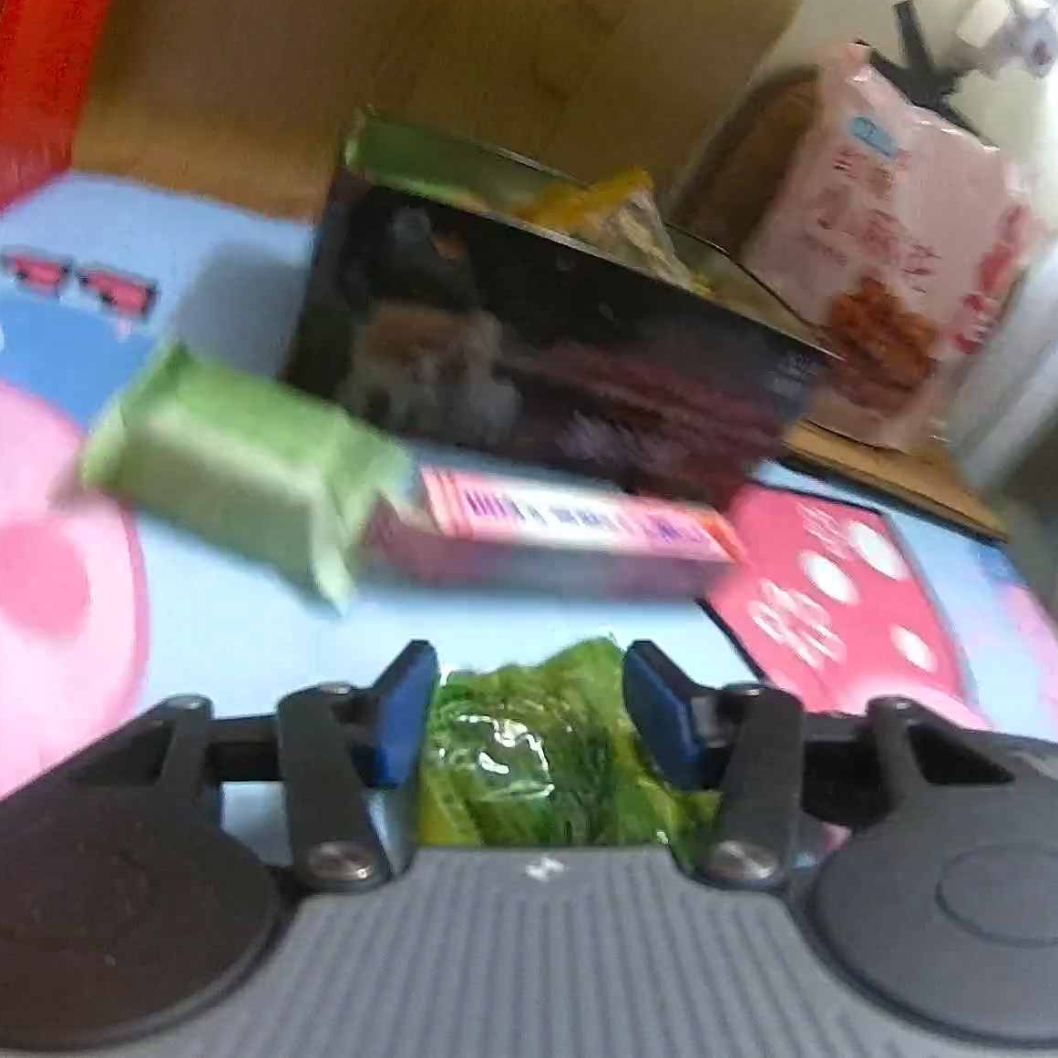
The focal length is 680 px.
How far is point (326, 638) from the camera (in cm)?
15.9
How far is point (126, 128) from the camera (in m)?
0.28
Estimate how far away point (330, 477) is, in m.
0.17
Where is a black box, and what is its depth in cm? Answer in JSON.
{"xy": [457, 323], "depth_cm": 20.2}
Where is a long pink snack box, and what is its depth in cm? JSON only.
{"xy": [477, 529], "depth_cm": 17.9}
